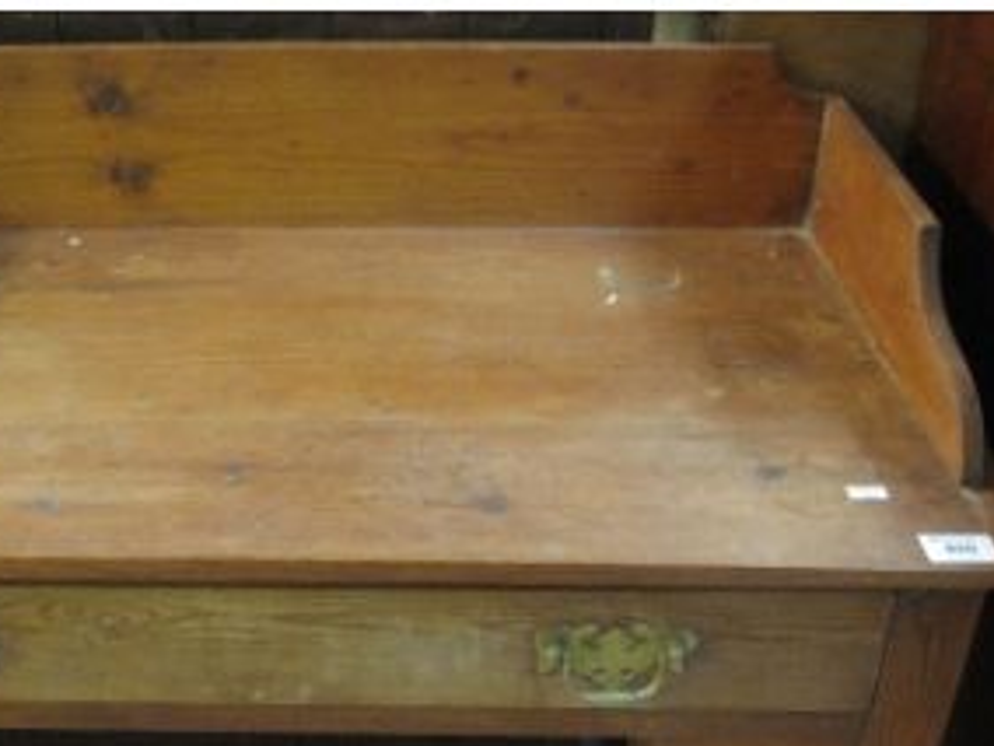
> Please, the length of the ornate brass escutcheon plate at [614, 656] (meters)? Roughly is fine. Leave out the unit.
0.1
